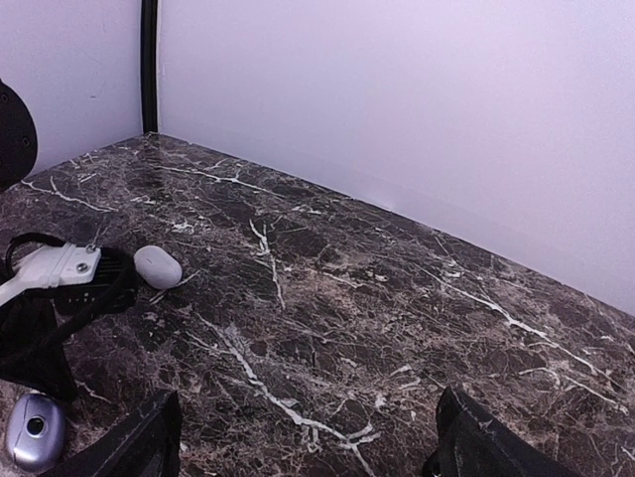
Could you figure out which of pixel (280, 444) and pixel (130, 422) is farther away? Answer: Pixel (280, 444)
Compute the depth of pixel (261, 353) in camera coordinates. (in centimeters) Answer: Around 28.6 centimeters
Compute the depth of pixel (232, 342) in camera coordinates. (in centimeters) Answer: Around 29.1 centimeters
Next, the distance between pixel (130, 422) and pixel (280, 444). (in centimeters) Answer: Around 18.1 centimeters
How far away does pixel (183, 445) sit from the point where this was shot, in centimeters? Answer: Around 20.3 centimeters
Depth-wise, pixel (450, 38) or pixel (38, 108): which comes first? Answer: Pixel (450, 38)
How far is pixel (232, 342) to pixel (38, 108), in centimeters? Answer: Around 64.9 centimeters
